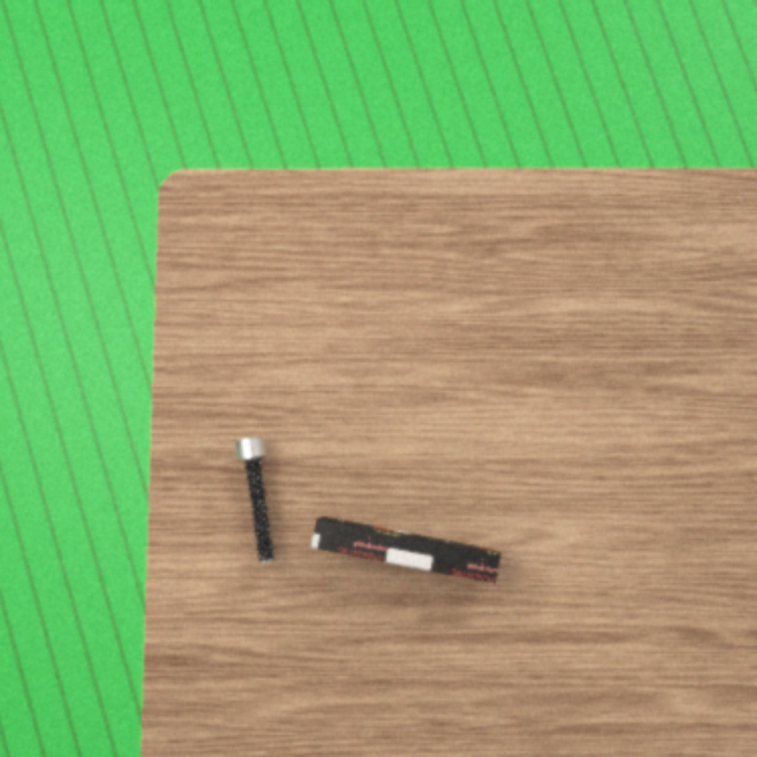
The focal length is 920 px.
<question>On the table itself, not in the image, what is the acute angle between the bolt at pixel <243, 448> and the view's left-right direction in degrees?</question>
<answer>81</answer>
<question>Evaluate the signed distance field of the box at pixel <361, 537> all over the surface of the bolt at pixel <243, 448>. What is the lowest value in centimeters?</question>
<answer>2.1</answer>
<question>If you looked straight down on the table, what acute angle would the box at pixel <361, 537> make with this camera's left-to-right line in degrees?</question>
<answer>11</answer>
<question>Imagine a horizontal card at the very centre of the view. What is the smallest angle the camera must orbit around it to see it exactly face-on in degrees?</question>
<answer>8</answer>
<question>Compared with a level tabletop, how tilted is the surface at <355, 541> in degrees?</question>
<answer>0</answer>
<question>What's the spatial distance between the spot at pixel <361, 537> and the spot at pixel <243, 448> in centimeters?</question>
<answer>7.5</answer>
